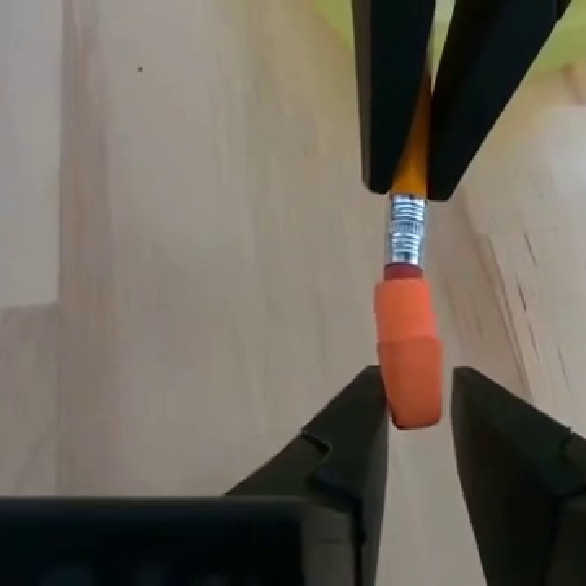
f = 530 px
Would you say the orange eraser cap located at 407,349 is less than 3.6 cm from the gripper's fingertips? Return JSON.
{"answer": true}
